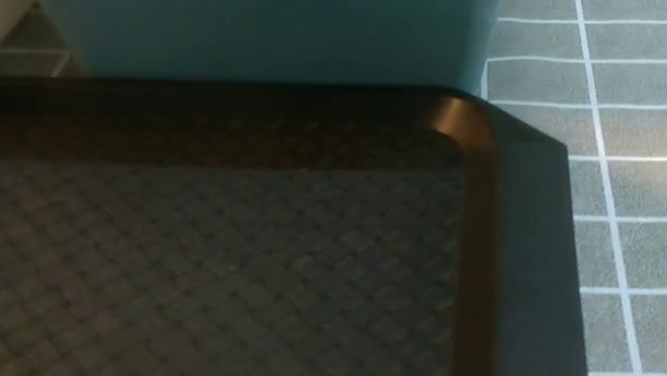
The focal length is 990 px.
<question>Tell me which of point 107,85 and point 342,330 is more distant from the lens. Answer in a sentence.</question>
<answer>The farther one is point 107,85.</answer>
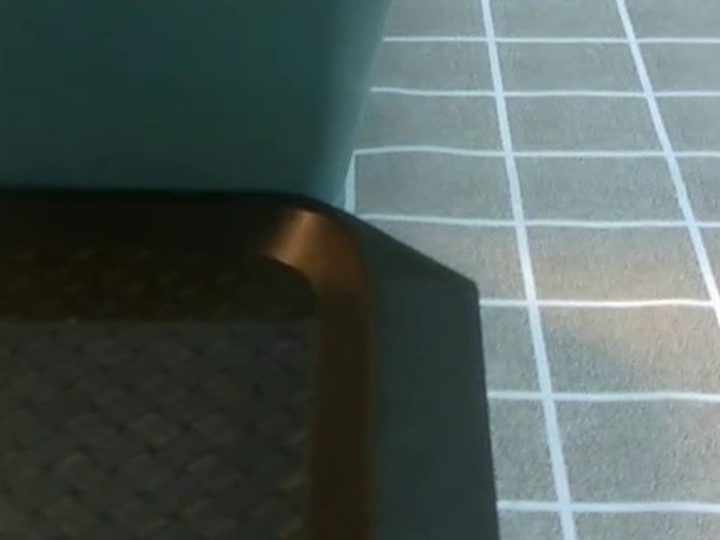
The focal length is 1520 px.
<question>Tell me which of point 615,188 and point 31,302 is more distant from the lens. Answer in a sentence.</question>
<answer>The farther one is point 615,188.</answer>
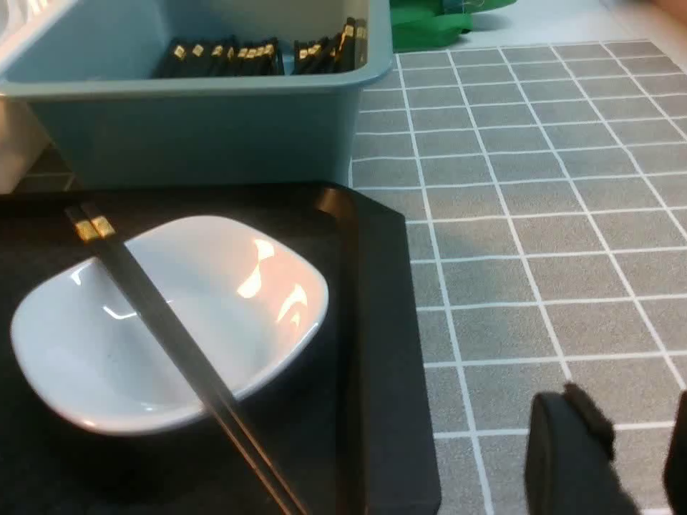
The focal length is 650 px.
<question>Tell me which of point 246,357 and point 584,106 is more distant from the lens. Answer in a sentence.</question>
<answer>The farther one is point 584,106.</answer>
